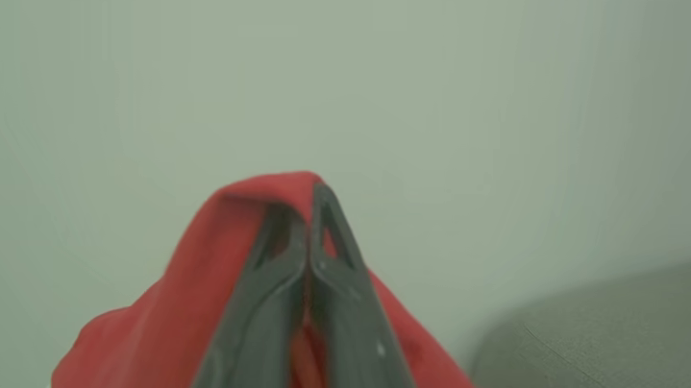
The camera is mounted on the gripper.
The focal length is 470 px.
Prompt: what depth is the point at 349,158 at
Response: About 0.55 m.

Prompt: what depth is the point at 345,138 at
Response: About 0.54 m.

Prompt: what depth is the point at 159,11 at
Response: About 0.41 m.

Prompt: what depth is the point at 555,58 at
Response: About 0.65 m.

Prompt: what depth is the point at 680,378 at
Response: About 0.55 m.

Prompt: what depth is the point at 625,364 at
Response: About 0.58 m.

